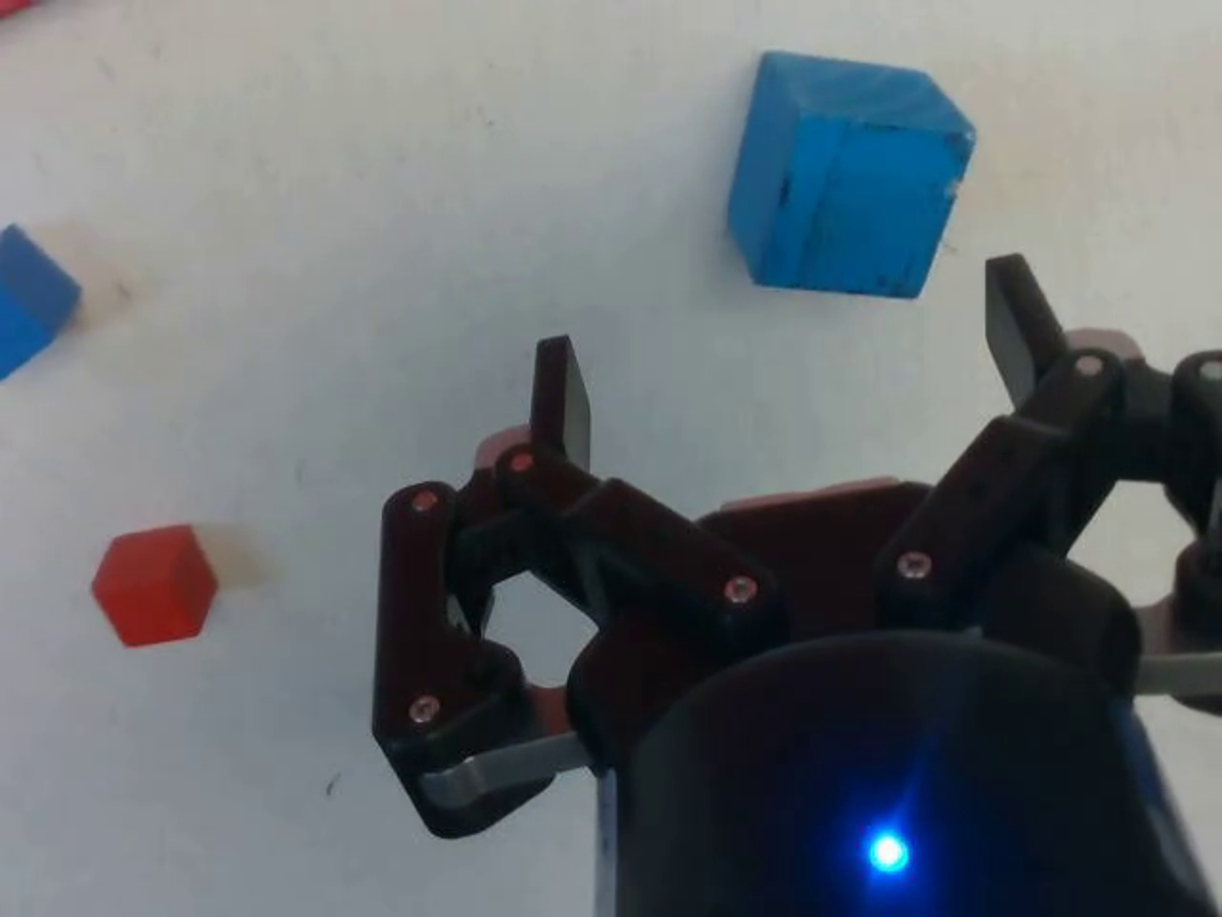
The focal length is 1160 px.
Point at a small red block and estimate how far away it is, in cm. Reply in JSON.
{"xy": [153, 581], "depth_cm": 39.7}
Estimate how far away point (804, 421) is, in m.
0.408
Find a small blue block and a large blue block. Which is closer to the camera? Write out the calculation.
Small blue block: at (29, 298), depth: about 33.3 cm
Large blue block: at (844, 176), depth: about 29.9 cm
Compare the depths: 29.9 < 33.3
Closer: large blue block
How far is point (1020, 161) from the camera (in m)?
0.355
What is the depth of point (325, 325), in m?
0.371
